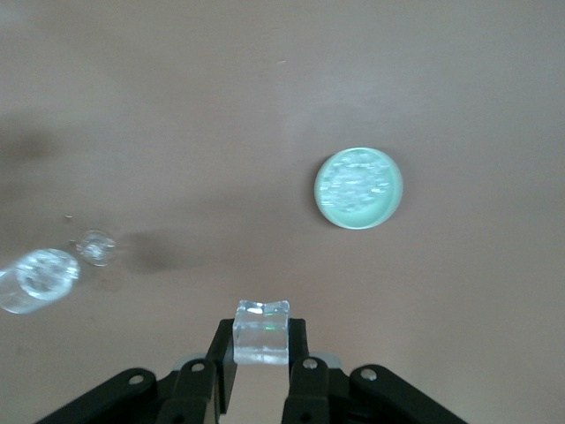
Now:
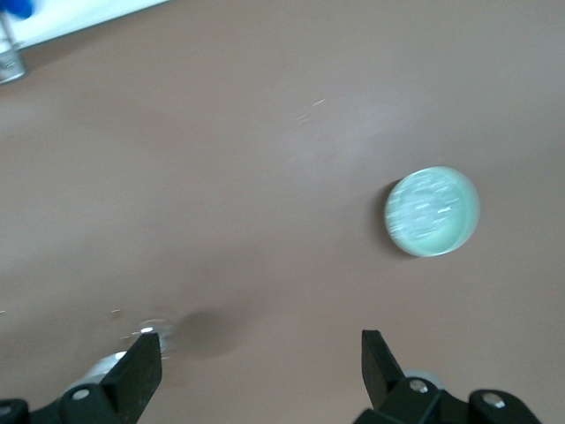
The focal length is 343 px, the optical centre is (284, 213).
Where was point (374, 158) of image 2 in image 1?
[322, 128]
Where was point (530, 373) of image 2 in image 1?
[421, 350]
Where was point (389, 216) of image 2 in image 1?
[322, 185]
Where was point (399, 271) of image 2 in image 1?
[323, 237]
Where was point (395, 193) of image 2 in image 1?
[333, 165]
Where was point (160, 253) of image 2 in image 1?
[112, 174]
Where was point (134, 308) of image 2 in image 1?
[83, 218]
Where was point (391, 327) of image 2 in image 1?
[306, 283]
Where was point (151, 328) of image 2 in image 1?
[95, 237]
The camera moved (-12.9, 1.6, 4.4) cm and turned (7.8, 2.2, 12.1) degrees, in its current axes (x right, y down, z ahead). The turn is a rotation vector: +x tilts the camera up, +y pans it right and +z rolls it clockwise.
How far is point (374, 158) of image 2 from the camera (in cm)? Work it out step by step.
In image 1: (322, 128)
Lens distortion: small
Corrected for the turn = (322, 128) rotated by (-7.8, -2.2, -12.1) degrees = (295, 172)
Disparity in x = 295 − 374 = -79 px
Pixels from centre = 295 − 284 = 11 px
Depth = (focal length × move right − pixels from centre × move ahead) ÷ disparity = (343 × (-12.9) − 11 × 4.4) ÷ (-79) = (-4424.7 − 48.4) ÷ (-79) = -4473.1 ÷ (-79) = 56.6 cm
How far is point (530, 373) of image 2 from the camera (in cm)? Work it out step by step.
In image 1: (421, 350)
Lens distortion: small
Corrected for the turn = (421, 350) rotated by (-7.8, -2.2, -12.1) degrees = (445, 372)
Disparity in x = 445 − 530 = -85 px
Pixels from centre = 445 − 284 = 161 px
Depth = (focal length × move right − pixels from centre × move ahead) ÷ disparity = (343 × (-12.9) − 161 × 4.4) ÷ (-85) = (-4424.7 − 708.4) ÷ (-85) = -5133.1 ÷ (-85) = 60.4 cm
